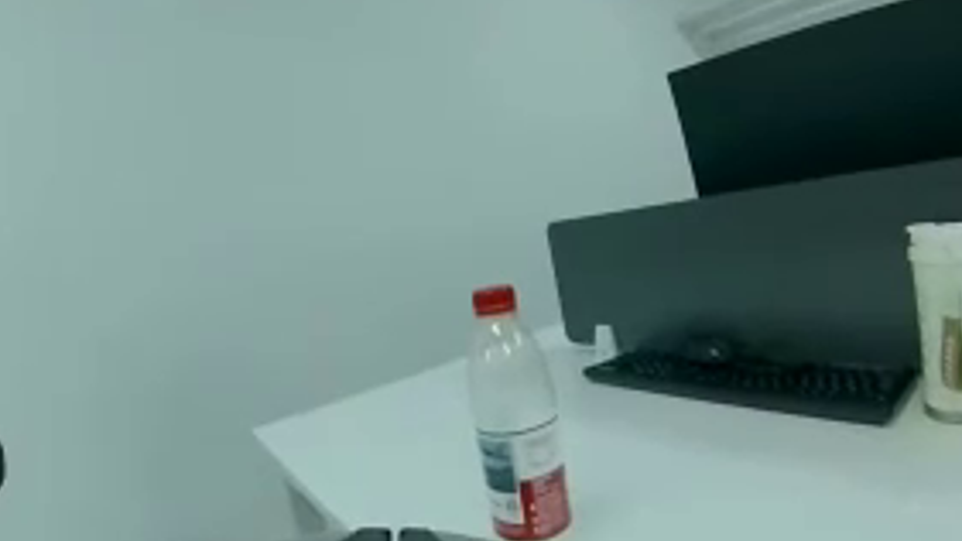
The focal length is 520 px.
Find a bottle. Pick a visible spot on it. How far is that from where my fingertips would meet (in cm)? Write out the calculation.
Where the fingertips would meet: pixel (375, 518), depth: about 10.7 cm
Bottle: pixel (518, 419), depth: about 35.2 cm
Forward = object depth - fingertip depth = 35.2 - 10.7 = 24.5 cm
Right of the fingertips: about 8.5 cm
Down from the fingertips: about 4.9 cm
Distance = sqrt(forward^2 + right^2 + down^2) = sqrt(24.5^2 + 8.5^2 + 4.9^2) = 26.4 cm
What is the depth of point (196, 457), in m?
1.422
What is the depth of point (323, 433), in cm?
81.0
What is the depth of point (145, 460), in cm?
134.8
